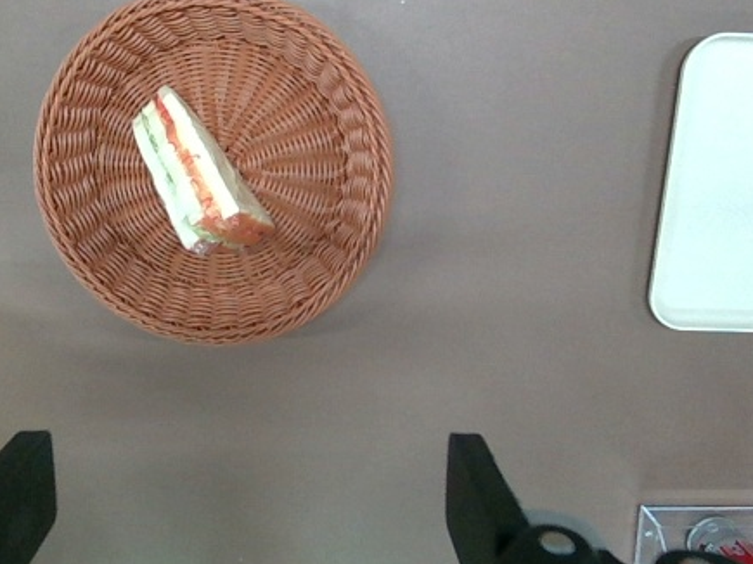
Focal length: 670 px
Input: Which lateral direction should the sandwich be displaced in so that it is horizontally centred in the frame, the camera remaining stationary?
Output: right
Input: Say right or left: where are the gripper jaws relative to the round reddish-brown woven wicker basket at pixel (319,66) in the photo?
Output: left
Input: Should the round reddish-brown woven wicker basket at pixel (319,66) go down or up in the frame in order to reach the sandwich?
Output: down
